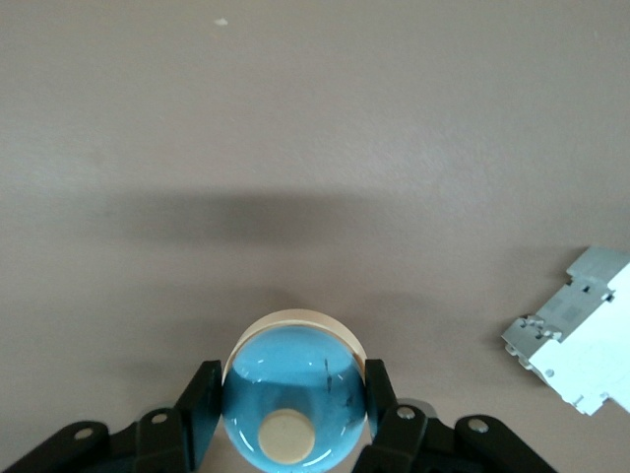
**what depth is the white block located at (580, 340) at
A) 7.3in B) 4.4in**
A) 7.3in

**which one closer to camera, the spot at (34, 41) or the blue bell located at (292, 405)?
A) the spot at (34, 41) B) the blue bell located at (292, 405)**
B) the blue bell located at (292, 405)

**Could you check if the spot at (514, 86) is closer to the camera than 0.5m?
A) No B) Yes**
B) Yes

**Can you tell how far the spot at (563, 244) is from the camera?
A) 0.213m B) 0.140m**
A) 0.213m

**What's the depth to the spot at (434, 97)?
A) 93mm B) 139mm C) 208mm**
C) 208mm

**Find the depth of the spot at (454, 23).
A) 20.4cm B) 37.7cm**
A) 20.4cm

